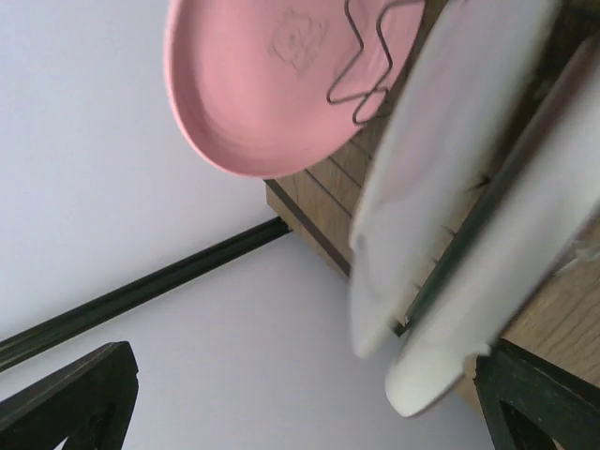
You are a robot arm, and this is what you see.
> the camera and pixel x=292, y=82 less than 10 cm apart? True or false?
false
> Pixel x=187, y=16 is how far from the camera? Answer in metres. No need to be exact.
0.19 m
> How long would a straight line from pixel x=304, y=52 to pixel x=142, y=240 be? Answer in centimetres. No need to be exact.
42 cm
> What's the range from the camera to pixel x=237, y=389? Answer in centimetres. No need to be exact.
50 cm
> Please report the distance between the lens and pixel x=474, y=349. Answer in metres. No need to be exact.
0.10 m
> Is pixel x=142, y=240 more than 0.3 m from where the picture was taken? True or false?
true
